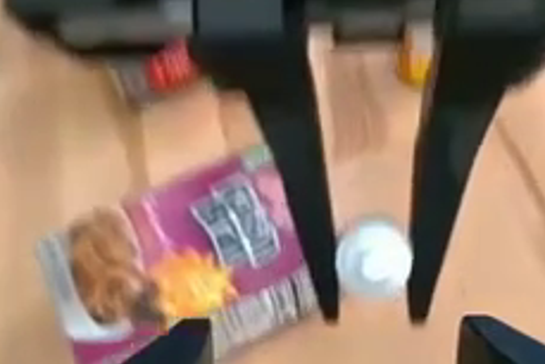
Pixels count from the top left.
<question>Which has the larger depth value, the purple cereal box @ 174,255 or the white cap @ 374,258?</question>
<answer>The purple cereal box.</answer>
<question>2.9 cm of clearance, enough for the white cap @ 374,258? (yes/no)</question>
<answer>Yes.</answer>
